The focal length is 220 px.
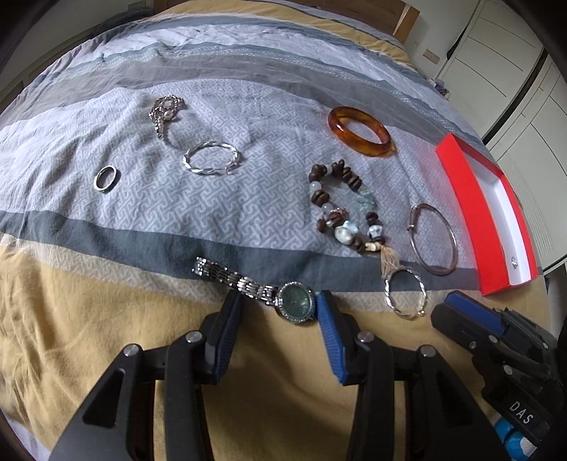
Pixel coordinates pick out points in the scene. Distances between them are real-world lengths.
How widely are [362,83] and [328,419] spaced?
44.6cm

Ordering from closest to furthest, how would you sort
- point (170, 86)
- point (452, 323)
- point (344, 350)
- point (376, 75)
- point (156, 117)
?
point (344, 350)
point (452, 323)
point (156, 117)
point (170, 86)
point (376, 75)

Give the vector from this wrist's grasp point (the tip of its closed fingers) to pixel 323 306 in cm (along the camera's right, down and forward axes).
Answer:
(2.1, -0.1, -2.9)

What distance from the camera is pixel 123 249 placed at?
3.91 inches

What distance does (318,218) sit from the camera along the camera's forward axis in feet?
0.444

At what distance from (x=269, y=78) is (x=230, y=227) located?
200 millimetres

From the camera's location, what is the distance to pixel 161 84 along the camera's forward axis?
6.89 inches

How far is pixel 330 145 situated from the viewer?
176 millimetres

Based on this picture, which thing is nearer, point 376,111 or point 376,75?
point 376,111

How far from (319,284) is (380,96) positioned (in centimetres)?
35.0

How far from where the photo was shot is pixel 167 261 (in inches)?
4.06

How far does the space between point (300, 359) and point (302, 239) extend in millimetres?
67

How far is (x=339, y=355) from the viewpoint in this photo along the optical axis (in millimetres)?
71

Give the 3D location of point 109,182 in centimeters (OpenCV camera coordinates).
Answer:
(-11.9, -3.9, 11.3)

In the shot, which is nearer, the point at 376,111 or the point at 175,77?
the point at 175,77

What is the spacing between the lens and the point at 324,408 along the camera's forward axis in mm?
84

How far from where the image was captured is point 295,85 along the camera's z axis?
0.207 metres

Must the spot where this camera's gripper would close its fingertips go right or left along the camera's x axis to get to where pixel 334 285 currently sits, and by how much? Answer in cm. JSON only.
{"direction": "right", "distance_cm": 3.1}

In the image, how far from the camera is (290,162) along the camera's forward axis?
0.501 feet

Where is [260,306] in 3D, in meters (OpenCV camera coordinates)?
(-0.010, 0.034, 0.105)

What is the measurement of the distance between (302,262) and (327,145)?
0.113m

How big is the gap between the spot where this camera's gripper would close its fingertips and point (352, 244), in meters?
0.055

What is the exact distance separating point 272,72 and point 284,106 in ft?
0.316

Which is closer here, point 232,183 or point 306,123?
point 232,183

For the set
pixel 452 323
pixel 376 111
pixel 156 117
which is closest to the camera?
pixel 452 323

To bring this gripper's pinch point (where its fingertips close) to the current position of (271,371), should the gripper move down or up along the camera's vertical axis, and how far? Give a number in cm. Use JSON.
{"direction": "down", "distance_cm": 2.9}

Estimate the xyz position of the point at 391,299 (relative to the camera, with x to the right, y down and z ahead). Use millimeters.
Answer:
(72, 39, 124)
